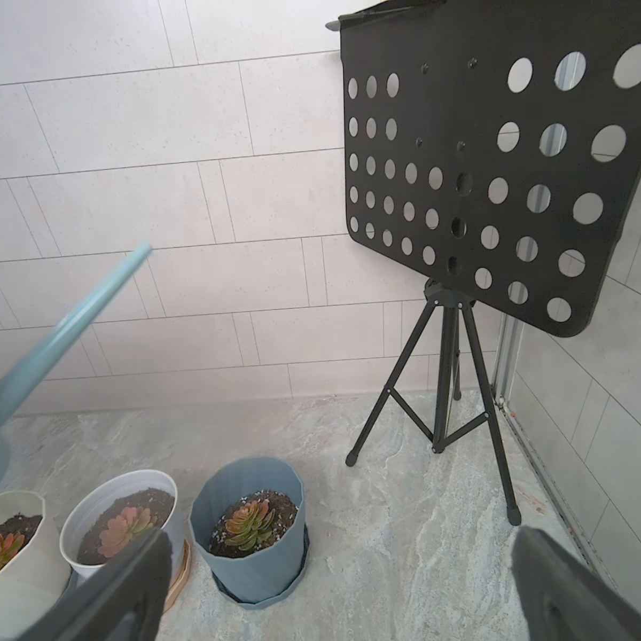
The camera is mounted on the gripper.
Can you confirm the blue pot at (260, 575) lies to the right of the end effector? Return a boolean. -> False
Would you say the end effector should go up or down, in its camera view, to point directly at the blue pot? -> Nudge it down.
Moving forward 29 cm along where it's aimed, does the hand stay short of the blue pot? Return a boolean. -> False
